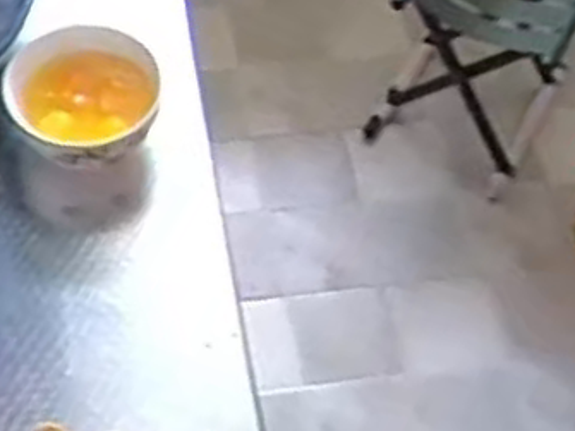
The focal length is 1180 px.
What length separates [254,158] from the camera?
2.010 m

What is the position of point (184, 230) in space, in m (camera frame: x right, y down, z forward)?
(-0.088, 0.013, 1.008)

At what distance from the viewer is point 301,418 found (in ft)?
5.831

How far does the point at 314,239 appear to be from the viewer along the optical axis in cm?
193.4

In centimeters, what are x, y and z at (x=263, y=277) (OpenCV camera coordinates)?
(-3.9, 9.9, 190.0)

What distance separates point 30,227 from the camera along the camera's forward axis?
38.35 inches

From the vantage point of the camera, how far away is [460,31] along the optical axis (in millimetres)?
1776

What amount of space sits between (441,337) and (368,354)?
0.118 metres

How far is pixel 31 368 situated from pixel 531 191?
4.041ft

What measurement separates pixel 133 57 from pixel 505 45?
923mm

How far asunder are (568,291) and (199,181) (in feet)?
3.460

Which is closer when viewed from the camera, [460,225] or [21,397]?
[21,397]

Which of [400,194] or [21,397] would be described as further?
[400,194]

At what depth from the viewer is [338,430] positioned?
1773 mm

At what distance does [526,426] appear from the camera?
1779 mm

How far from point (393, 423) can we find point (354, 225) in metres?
0.343

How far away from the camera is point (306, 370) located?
6.001 ft

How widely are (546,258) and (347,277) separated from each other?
0.335 meters

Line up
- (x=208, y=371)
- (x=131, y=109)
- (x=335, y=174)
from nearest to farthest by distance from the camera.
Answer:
(x=208, y=371), (x=131, y=109), (x=335, y=174)

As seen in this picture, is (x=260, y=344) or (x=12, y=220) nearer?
(x=12, y=220)

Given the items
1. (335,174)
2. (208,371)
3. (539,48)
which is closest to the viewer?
(208,371)

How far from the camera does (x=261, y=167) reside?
1.994m

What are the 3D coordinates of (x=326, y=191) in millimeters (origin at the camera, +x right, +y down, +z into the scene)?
(65, -40, 1973)
